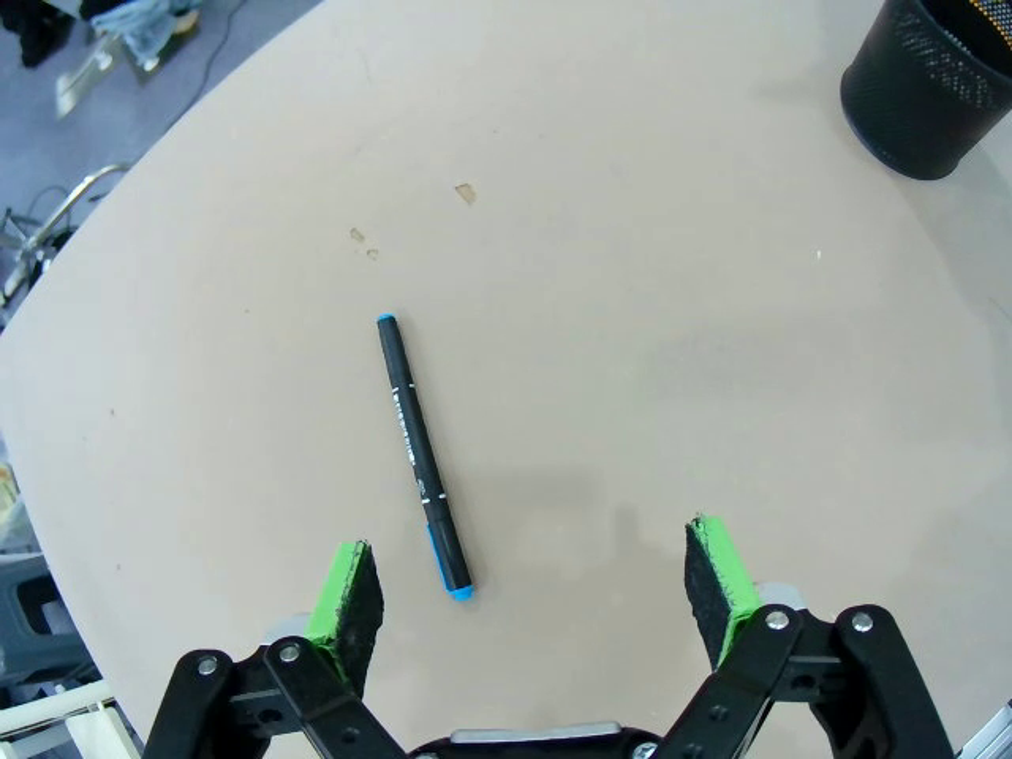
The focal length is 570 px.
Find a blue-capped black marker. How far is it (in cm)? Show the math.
Location: (422, 451)
Endpoints: (381, 317), (462, 599)
Apparent size = √((462 - 381)² + (599 - 317)²) = 293 px
Real size ≈ 13.0 cm
Depth = focal length × real size / apparent size = 570 × 13.0 / 293 = 25.3 cm
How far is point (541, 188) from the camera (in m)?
0.257
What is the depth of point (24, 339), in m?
0.311
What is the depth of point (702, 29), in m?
0.253
